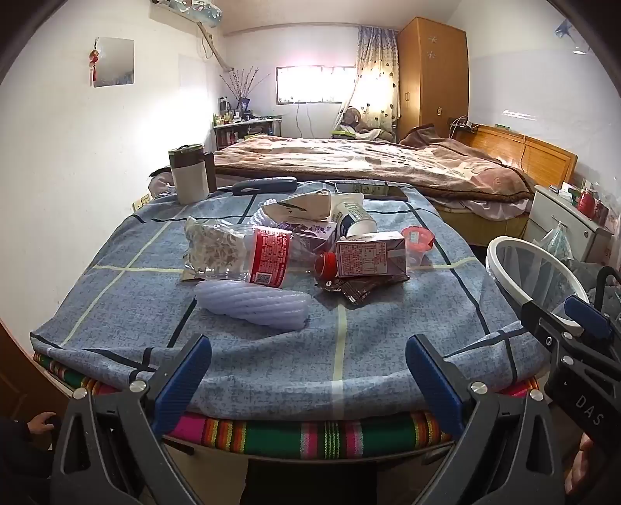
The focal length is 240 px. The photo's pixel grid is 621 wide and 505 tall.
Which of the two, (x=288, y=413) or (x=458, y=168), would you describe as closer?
(x=288, y=413)

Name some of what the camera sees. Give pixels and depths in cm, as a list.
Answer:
- table (349, 373): 16.7 cm
- crushed bottle (248, 256): 22.1 cm
- paper cup (351, 218): 29.3 cm
- dark wrapper (357, 289): 22.6 cm
- white foam sleeve (252, 305): 19.9 cm
- mug (188, 175): 44.4 cm

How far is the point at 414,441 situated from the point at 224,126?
2.832 m

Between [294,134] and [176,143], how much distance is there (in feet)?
4.878

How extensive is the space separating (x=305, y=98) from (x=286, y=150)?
5.464 ft

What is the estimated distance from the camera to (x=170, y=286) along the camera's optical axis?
255 millimetres

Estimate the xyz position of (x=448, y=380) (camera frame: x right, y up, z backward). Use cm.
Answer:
(5.0, -4.0, -6.8)

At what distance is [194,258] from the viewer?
0.232m

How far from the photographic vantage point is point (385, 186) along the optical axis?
52.2 centimetres

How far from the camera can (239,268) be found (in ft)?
0.749

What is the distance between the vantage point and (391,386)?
0.130 m

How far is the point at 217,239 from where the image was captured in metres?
0.227

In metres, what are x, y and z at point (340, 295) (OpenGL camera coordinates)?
(0.034, -0.028, -0.242)

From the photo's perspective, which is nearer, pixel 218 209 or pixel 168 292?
pixel 168 292

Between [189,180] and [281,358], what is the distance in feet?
1.468

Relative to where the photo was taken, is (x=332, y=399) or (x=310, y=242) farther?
(x=310, y=242)

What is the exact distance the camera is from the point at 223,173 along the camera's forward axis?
78.5 cm

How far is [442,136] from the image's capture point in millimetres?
1773
